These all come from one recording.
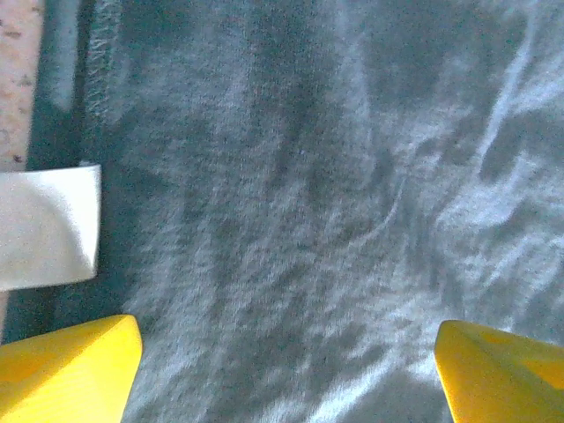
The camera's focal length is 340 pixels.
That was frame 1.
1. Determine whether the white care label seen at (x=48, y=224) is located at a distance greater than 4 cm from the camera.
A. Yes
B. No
A
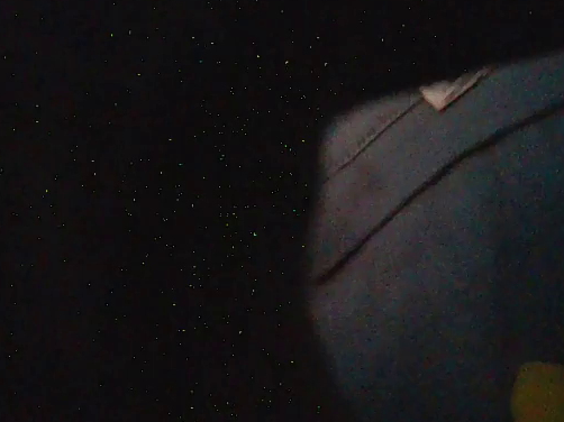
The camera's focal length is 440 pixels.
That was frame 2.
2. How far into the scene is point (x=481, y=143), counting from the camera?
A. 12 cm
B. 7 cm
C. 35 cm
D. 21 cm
A
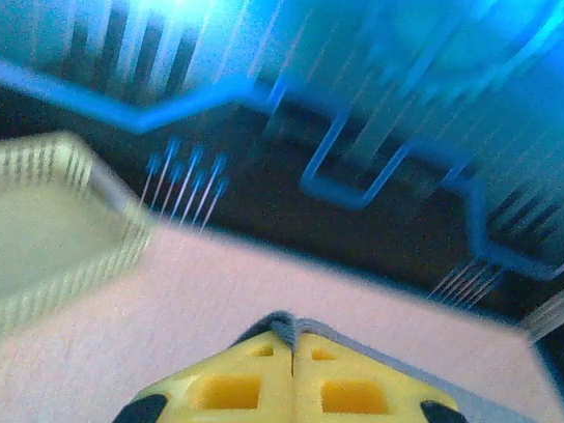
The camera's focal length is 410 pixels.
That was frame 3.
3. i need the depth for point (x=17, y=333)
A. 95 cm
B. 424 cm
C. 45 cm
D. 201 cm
C
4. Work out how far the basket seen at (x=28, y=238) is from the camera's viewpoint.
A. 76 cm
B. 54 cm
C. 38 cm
B
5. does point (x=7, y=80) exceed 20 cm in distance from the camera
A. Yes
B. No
A
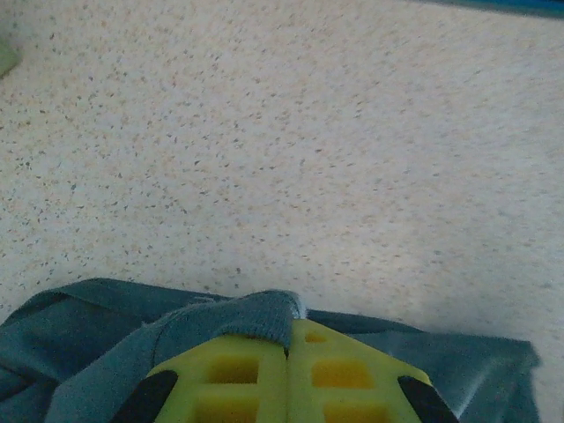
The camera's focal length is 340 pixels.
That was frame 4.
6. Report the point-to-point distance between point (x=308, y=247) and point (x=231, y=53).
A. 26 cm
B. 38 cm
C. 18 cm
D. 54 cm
C
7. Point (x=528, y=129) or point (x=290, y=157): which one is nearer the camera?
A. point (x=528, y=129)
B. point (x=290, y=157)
B
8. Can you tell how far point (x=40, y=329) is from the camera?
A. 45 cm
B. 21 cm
B
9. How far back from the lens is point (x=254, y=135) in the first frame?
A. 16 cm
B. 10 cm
B
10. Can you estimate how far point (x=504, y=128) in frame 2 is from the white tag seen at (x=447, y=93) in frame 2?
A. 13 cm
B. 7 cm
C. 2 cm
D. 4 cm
C
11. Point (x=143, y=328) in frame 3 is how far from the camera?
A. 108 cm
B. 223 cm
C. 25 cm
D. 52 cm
D
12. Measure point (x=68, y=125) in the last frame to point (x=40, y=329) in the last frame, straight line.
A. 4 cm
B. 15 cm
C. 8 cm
B
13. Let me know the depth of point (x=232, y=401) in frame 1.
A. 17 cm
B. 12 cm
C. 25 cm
B
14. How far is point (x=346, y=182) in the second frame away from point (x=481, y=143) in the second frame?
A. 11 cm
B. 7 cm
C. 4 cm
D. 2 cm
C
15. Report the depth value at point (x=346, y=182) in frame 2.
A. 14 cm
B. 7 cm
A
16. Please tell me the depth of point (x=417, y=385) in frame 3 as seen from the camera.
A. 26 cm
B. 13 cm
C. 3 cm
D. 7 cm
D
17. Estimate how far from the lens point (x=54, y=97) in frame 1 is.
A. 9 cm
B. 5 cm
A
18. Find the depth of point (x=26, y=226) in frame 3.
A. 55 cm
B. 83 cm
A
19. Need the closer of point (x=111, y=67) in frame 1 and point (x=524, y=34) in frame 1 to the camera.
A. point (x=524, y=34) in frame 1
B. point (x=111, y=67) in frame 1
B
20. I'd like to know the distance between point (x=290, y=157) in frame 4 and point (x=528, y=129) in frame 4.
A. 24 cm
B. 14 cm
A
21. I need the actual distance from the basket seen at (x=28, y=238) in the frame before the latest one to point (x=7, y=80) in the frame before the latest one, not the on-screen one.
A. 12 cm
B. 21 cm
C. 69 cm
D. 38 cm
B
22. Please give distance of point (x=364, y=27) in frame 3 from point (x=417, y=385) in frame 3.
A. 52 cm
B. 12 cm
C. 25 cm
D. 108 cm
A
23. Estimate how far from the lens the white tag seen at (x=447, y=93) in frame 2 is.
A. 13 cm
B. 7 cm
A
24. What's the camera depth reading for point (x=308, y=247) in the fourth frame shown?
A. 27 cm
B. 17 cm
A
